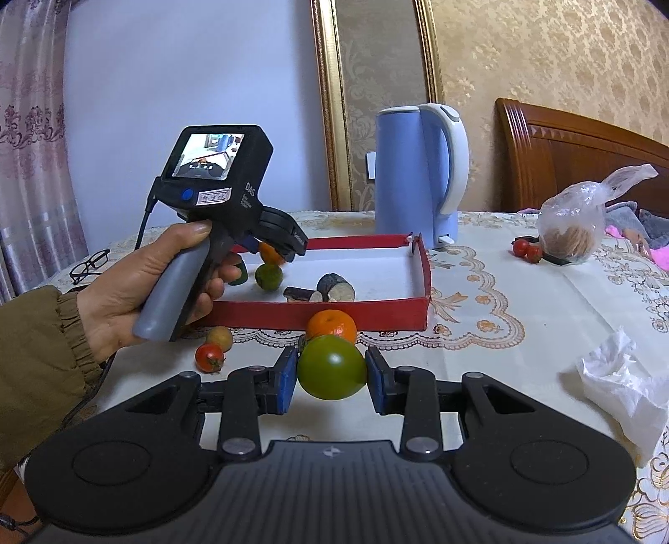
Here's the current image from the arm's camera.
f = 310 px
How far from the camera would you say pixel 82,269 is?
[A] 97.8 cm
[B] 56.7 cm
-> [B] 56.7 cm
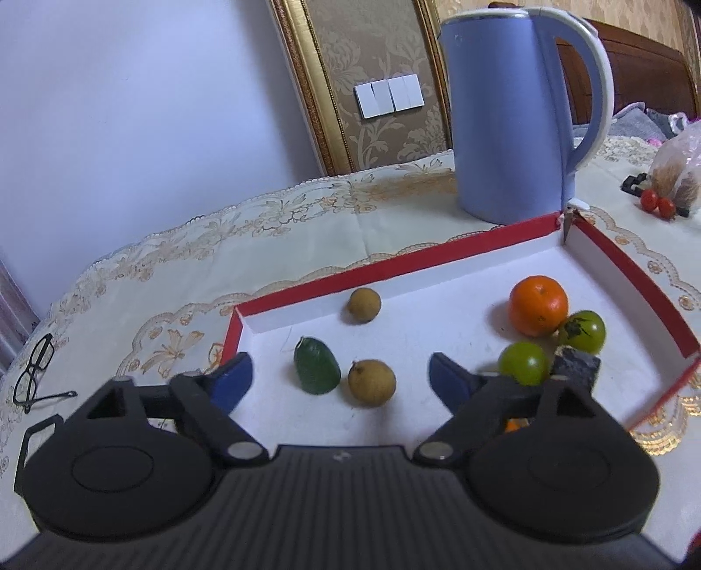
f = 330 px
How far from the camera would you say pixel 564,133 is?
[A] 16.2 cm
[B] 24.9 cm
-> [B] 24.9 cm
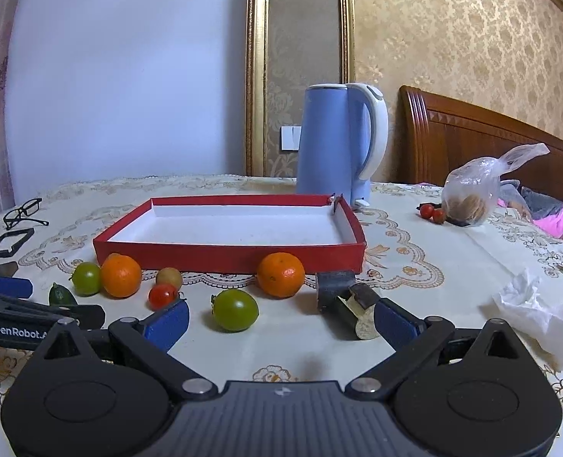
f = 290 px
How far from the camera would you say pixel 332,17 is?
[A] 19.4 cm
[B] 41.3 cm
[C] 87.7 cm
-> [C] 87.7 cm
